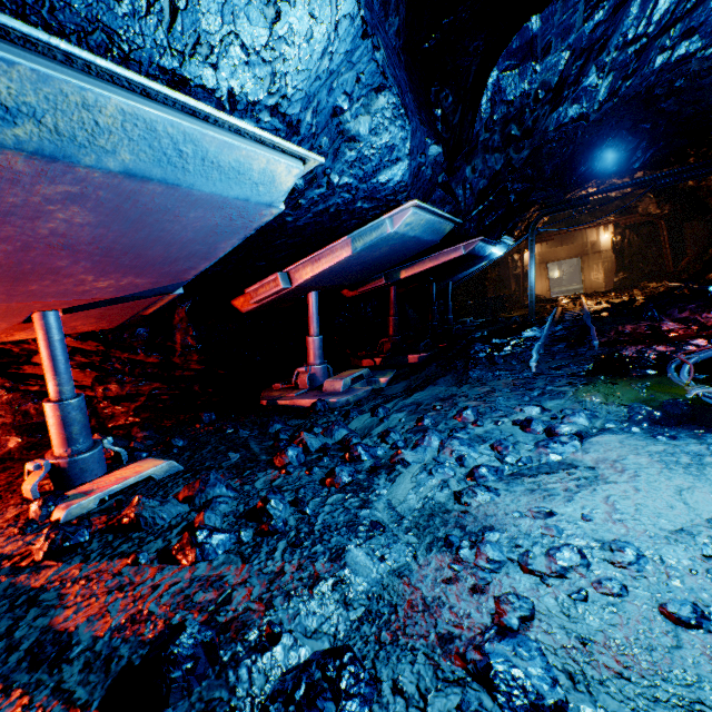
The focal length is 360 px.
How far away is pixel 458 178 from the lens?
5.35 m

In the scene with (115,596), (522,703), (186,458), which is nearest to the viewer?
(522,703)

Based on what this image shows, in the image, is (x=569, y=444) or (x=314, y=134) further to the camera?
(x=569, y=444)

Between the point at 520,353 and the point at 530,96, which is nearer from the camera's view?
the point at 530,96

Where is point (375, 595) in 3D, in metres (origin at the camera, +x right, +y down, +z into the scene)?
(0.09, 1.06, 1.57)

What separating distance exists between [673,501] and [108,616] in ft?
8.96

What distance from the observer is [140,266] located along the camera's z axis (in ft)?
8.17

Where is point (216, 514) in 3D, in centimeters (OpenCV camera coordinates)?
(-83, 94, 211)

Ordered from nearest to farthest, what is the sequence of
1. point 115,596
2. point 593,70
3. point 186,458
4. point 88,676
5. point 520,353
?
point 88,676
point 115,596
point 186,458
point 593,70
point 520,353

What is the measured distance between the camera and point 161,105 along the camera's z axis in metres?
1.45

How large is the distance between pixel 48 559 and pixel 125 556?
1.40 ft

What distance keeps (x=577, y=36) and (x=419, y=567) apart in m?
5.36

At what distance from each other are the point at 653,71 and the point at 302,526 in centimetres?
582

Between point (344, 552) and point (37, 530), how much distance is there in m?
2.02

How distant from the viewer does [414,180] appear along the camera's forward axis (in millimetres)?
3742

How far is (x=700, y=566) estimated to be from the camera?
55.1 inches

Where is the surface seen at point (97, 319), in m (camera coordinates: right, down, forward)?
(-2.40, -0.34, 3.30)

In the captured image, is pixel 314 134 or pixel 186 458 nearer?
pixel 314 134

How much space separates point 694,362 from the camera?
4.33m

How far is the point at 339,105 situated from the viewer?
2.34 meters

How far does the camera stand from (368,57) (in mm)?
2229

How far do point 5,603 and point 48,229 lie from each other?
1781 millimetres

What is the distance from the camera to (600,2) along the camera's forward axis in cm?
364
